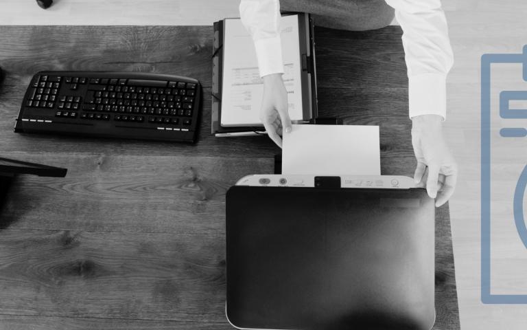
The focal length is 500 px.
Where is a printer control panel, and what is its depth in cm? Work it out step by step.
Pixel: (328, 181)
Edges: (239, 181), (414, 183)
Size in the image = sqrt((414 - 239)^2 + (183 - 181)^2) = 175 px
Real size: about 38.9 cm
Depth = focal length * real size / size in the image = 500 * 38.9 / 175 = 111.1 cm
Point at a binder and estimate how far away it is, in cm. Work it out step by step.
Pixel: (304, 78)
Edges: (212, 104), (313, 53)
Size in the image = sqrt((313 - 212)^2 + (104 - 53)^2) = 113 px
Real size: about 28.9 cm
Depth = focal length * real size / size in the image = 500 * 28.9 / 113 = 127.9 cm
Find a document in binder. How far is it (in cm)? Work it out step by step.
Pixel: (250, 78)
Edges: (244, 126), (281, 17)
Size in the image = sqrt((281 - 244)^2 + (126 - 17)^2) = 115 px
Real size: about 29.3 cm
Depth = focal length * real size / size in the image = 500 * 29.3 / 115 = 127.4 cm
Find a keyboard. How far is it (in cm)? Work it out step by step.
Pixel: (112, 106)
Edges: (22, 103), (200, 107)
Size in the image = sqrt((200 - 22)^2 + (107 - 103)^2) = 178 px
Real size: about 46.6 cm
Depth = focal length * real size / size in the image = 500 * 46.6 / 178 = 130.9 cm
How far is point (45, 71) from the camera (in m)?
1.36
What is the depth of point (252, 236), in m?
1.10
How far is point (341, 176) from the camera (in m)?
1.10
